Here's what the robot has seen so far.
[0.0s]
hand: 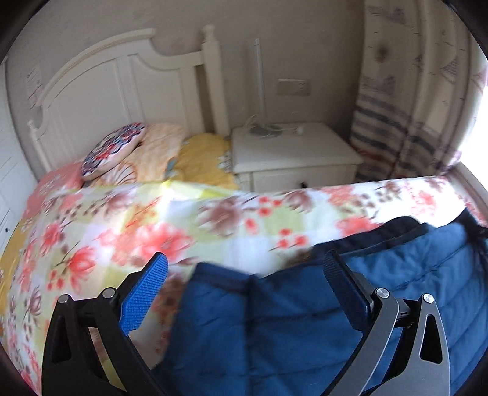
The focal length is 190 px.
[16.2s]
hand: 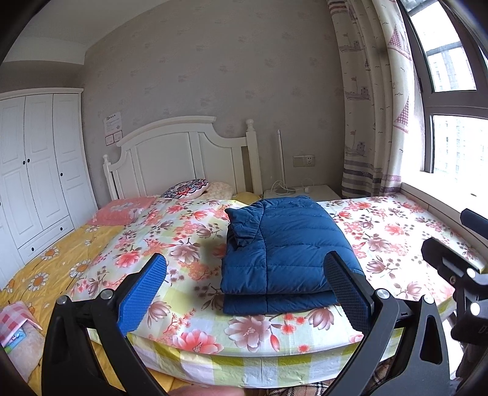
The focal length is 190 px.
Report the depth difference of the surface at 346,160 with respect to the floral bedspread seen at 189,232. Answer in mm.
548
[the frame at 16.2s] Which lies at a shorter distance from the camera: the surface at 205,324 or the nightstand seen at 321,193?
surface at 205,324
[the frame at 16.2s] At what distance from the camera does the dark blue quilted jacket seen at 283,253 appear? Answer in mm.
290
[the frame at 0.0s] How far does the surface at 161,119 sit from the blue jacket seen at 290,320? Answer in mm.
957
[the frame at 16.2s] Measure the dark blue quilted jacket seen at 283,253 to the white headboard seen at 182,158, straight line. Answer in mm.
1319
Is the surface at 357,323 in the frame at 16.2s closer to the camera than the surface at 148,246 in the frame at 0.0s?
Yes.
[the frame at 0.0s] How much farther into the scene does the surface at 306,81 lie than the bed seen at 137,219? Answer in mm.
515
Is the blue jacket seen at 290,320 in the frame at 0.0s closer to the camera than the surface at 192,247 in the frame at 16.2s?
Yes.
